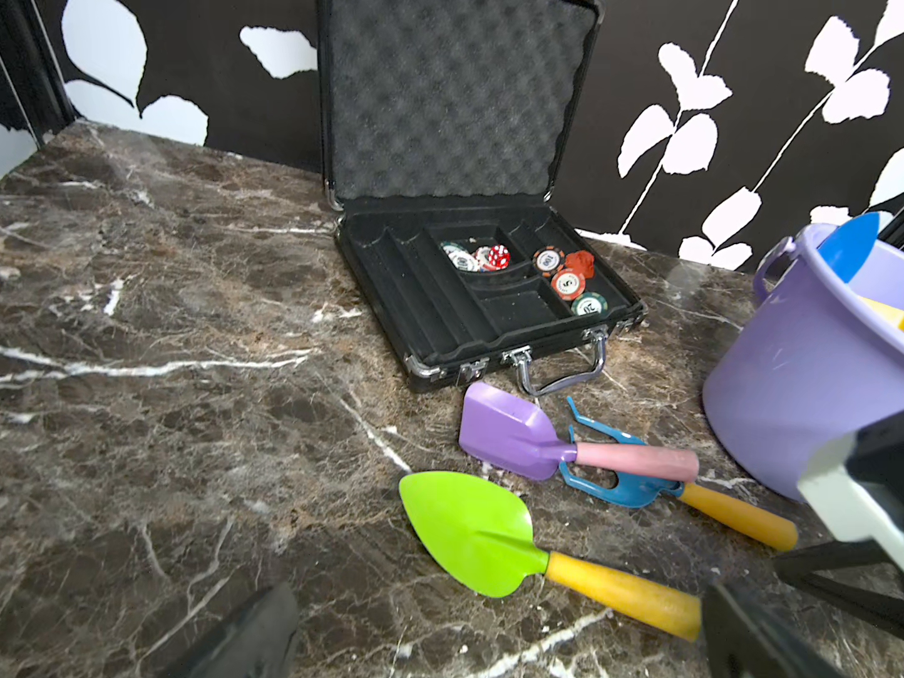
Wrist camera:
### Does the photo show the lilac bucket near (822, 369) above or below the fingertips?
Above.

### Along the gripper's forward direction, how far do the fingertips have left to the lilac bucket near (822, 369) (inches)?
8.8 inches.

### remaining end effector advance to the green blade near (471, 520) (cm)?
14.9 centimeters.

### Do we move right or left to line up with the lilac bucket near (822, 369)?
Right.

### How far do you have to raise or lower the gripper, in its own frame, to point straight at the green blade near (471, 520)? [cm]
13.1 centimeters down.

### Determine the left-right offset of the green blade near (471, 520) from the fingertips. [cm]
1.7 centimeters left.

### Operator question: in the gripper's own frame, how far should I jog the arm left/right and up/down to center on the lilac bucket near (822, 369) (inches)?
9.9 inches right, 2.4 inches down.

